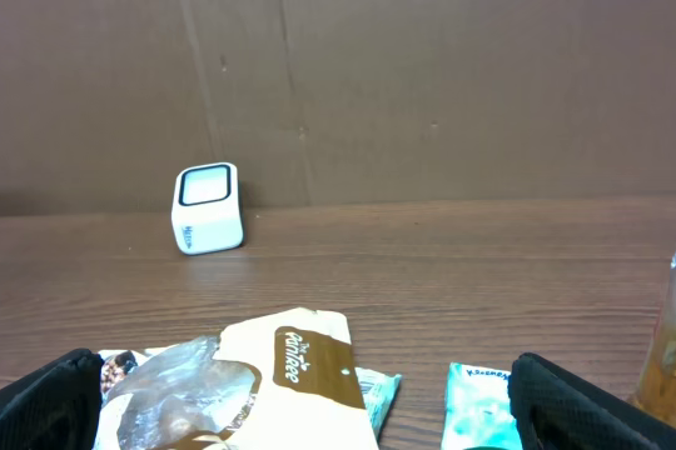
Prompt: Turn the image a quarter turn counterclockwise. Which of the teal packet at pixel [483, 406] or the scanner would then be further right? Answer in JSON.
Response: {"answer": "the teal packet"}

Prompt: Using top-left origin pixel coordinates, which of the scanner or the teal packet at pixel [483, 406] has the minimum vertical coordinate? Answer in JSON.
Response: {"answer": "the scanner"}

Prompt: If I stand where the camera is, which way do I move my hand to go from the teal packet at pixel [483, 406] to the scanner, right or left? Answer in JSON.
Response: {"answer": "left"}

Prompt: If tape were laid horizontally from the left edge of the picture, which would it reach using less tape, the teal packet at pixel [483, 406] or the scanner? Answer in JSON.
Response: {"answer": "the scanner"}

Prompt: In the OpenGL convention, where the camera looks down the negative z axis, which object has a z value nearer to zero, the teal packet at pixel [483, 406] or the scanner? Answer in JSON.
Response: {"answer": "the teal packet"}

